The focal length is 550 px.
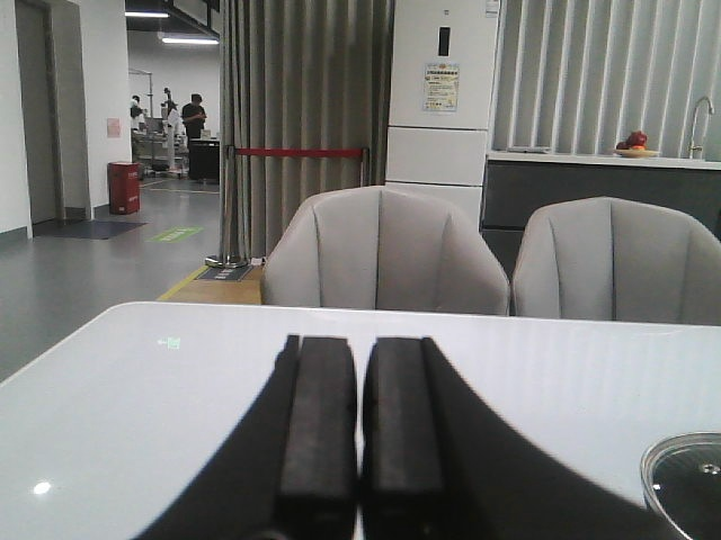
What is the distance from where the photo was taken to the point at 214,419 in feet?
1.77

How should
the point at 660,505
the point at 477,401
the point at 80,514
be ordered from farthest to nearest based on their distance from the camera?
the point at 80,514
the point at 660,505
the point at 477,401

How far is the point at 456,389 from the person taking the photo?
93mm

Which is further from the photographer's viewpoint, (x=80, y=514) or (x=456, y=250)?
(x=456, y=250)

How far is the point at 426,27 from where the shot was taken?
301.0 centimetres

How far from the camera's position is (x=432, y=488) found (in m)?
0.08

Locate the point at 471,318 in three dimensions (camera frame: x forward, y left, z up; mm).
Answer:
(861, -171, -115)

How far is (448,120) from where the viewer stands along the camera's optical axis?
311.2 centimetres

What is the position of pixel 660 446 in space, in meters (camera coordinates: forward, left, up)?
(0.364, -0.195, -0.131)

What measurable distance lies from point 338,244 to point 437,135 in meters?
2.15

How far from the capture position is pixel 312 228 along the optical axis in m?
1.13

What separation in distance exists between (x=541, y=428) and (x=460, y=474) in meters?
0.53

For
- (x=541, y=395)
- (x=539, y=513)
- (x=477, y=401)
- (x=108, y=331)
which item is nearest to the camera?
(x=539, y=513)

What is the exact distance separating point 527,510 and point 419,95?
3.17 meters

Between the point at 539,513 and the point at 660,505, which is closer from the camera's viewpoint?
the point at 539,513

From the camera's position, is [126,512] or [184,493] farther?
[126,512]

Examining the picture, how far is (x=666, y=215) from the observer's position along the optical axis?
3.848ft

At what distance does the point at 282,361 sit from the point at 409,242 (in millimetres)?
1068

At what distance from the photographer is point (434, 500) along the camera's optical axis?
7.7cm

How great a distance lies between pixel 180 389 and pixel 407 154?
8.994ft

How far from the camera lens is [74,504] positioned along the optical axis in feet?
1.36

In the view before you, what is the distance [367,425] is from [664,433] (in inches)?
22.40

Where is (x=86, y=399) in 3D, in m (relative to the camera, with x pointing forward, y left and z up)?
(0.563, 0.278, -0.157)
